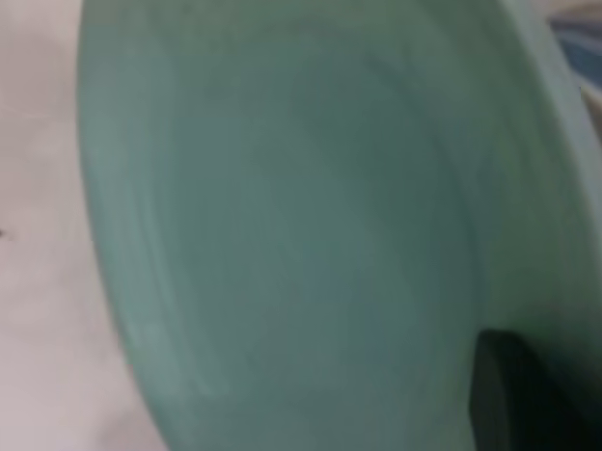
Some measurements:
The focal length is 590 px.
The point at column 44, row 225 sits 32.9 centimeters from the camera.
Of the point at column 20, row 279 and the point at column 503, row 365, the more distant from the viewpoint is the point at column 20, row 279.
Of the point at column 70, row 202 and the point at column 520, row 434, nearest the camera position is the point at column 520, row 434.
